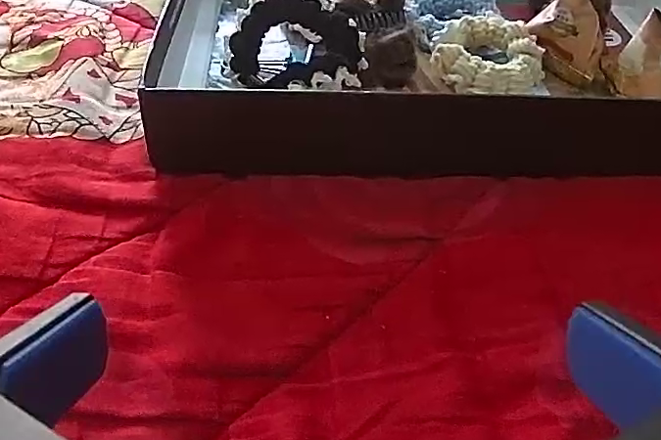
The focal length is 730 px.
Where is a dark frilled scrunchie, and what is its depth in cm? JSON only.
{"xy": [284, 6], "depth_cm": 35.0}
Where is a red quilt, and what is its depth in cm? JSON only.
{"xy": [311, 336], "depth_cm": 23.8}
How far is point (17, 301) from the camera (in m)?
0.24
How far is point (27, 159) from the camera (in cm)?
30.8
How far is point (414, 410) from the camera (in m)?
0.21
